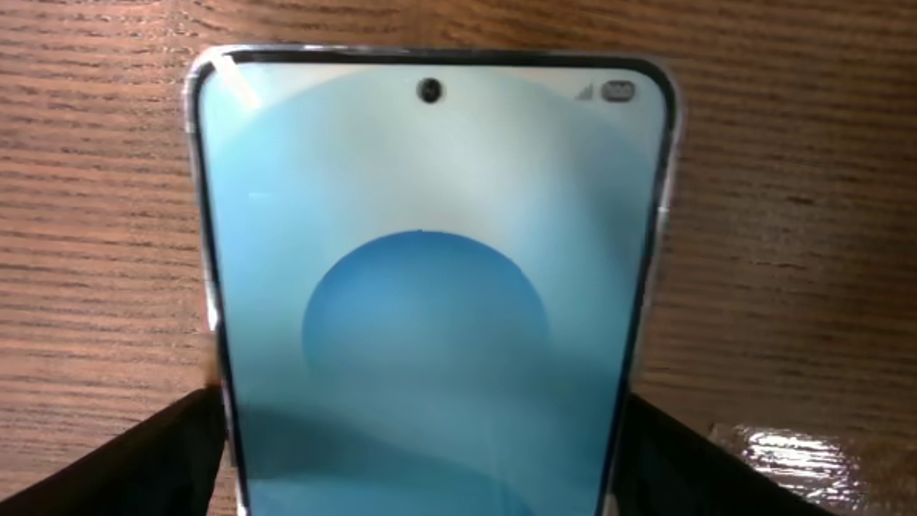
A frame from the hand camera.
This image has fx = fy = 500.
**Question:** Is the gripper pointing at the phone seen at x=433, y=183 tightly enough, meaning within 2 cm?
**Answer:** nope

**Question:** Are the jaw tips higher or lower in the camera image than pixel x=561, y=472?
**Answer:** higher

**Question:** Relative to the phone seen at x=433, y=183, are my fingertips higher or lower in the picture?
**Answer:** lower

